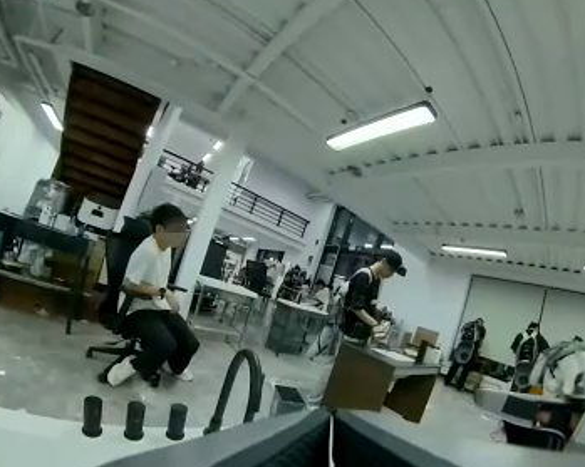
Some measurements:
Given 0.18m, is the knobs at pixel (136, 419) nearer the camera than that? True or false?
False
Given 2.1m, is the surface at (282, 94) nearer the camera than that? True or false?
False
Given 3.6m, is the surface at (176, 369) nearer the camera than that? True or false?
True
Given 3m, is the surface at (445, 134) nearer the camera than that? True or false?
True
Given 0.8m, is the surface at (525, 148) nearer the camera than that? True or false?
False
Given 0.8m, is the surface at (480, 121) nearer the camera than that? True or false?
False
The surface at (108, 158) farther than the surface at (441, 91) by (m)? Digits only.
1.81
